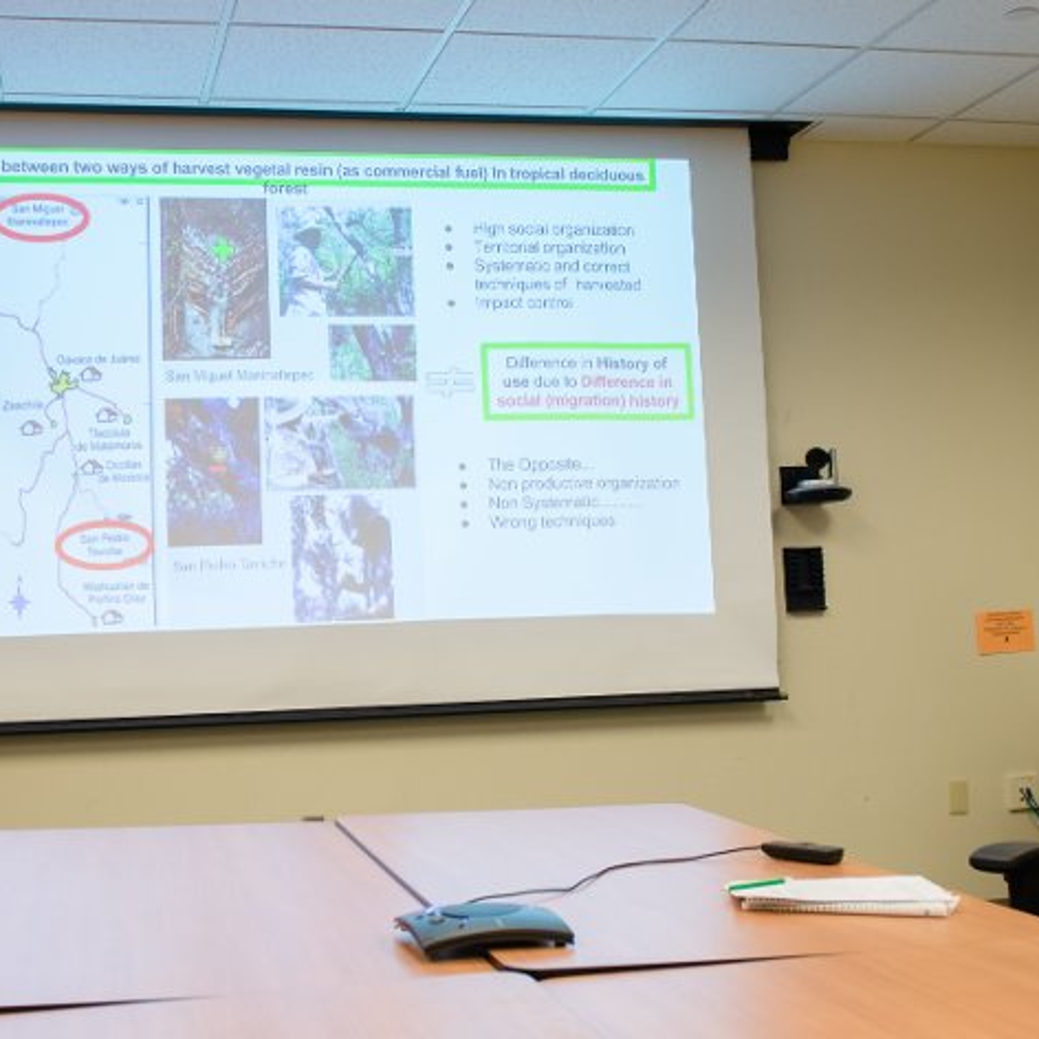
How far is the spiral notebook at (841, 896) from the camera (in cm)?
192.0
